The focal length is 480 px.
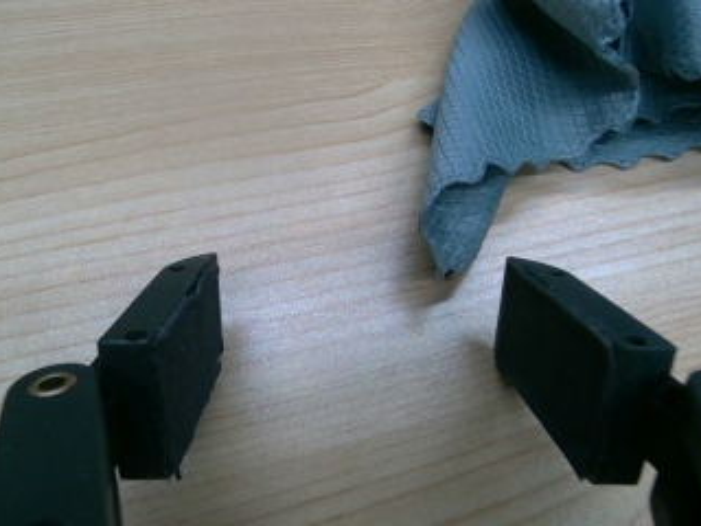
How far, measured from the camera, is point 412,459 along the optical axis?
9.5 centimetres

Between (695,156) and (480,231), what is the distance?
0.245 feet

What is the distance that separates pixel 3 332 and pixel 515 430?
11.3 centimetres

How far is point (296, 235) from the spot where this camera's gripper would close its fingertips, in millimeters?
21

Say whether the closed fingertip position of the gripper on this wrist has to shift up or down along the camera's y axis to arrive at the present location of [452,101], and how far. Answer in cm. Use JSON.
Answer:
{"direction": "up", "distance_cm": 4.8}

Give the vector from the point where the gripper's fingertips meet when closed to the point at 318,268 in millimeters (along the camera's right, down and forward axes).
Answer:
(-9, -5, 1)

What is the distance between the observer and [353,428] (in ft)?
0.317

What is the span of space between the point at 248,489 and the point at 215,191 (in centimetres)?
7.3

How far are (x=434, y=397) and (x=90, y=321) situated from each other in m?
0.078

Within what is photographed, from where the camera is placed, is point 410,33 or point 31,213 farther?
point 410,33

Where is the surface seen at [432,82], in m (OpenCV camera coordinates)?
(0.025, -0.057, 0.151)

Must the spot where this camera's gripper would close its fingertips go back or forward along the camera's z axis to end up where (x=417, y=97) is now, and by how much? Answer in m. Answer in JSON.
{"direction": "forward", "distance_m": 0.034}

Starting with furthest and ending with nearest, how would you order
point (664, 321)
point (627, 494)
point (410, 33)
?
point (410, 33), point (664, 321), point (627, 494)

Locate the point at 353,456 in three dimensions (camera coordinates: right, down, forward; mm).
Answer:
(0, 38, 94)

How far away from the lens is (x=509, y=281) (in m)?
0.090

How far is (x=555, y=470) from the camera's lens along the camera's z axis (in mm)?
96

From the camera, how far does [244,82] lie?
14.6cm

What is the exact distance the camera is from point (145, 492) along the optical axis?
3.43 inches

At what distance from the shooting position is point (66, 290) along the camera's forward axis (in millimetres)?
106

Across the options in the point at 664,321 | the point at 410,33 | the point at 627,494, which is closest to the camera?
the point at 627,494

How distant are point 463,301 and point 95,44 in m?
0.142

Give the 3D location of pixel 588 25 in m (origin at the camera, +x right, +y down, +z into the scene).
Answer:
(0.057, -0.057, 0.118)

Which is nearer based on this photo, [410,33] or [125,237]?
[125,237]

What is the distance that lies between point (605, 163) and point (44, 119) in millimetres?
161

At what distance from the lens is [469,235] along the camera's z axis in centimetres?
11.4

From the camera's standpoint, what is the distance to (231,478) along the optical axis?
0.090 metres
